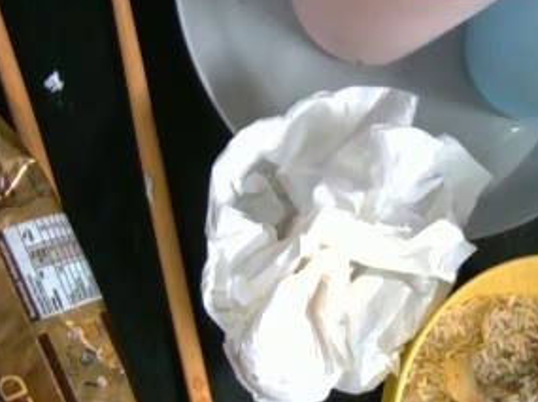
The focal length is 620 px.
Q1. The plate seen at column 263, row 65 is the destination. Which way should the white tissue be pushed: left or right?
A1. left

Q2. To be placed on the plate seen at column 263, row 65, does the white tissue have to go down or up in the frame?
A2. up

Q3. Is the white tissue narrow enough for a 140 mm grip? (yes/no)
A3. yes

